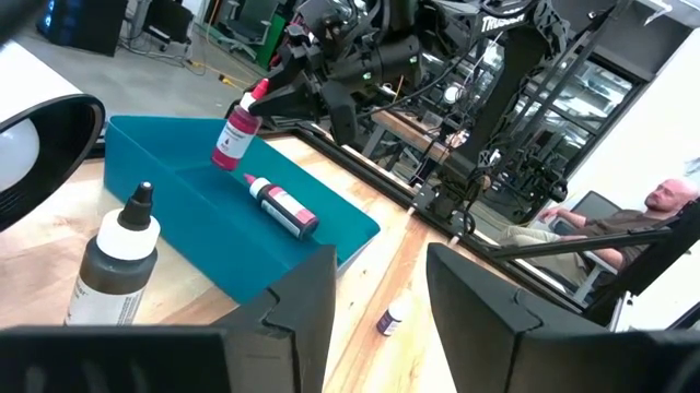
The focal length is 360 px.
distance camera the black cap -> 0.18 m from the camera.
From this vantage point, how far off is the small bottle at pixel 120,255? -> Approximately 0.18 m.
how big is the black cap lengthwise -> Looks like 0.02 m.
